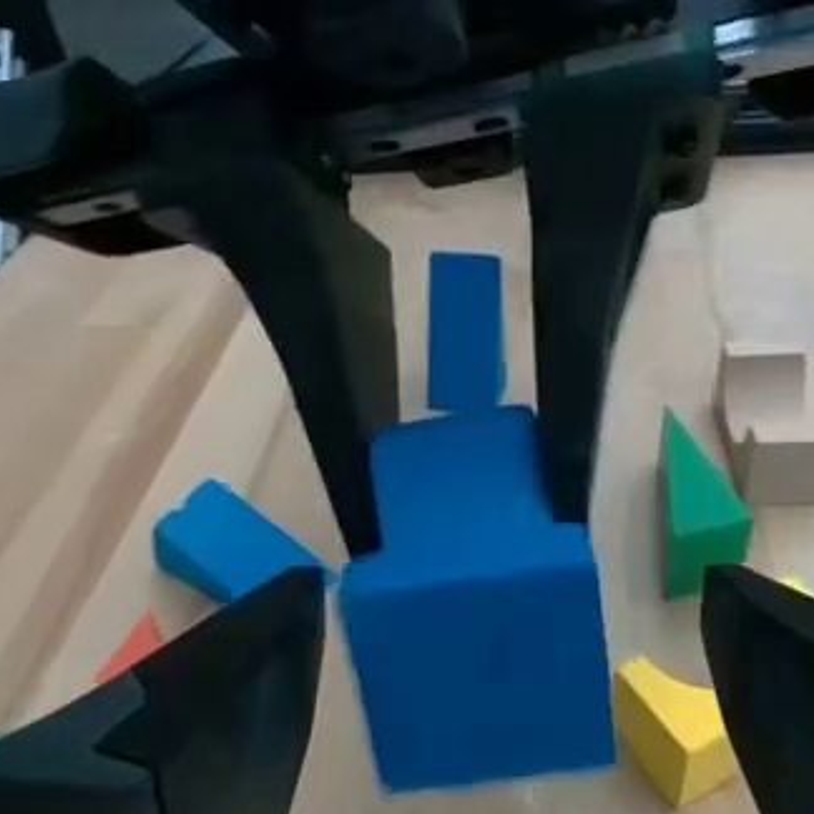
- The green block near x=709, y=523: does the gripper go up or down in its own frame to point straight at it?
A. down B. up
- A. down
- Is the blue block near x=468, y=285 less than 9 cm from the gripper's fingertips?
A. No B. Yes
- A. No
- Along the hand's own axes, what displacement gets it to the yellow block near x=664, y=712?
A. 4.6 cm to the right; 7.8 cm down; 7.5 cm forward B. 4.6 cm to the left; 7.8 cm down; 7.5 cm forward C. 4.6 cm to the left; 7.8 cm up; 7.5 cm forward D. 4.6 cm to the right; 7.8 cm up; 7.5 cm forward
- A. 4.6 cm to the right; 7.8 cm down; 7.5 cm forward
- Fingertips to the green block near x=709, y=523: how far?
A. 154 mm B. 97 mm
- A. 154 mm
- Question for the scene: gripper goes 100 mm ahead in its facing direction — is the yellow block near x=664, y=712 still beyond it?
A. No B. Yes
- A. No
